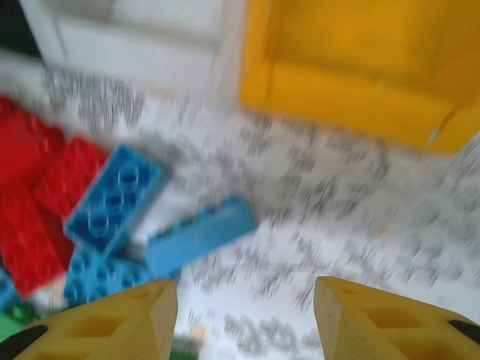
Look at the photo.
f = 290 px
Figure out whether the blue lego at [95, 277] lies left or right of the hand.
Left.

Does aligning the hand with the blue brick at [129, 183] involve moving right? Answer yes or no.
No.

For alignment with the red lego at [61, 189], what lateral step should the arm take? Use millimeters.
Left 112mm.

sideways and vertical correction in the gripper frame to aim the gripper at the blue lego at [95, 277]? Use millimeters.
Left 87mm / down 53mm.

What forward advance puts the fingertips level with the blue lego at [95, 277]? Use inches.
2.4in.

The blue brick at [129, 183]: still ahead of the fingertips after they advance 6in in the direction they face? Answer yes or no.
No.

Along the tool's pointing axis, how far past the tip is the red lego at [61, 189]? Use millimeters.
91mm.

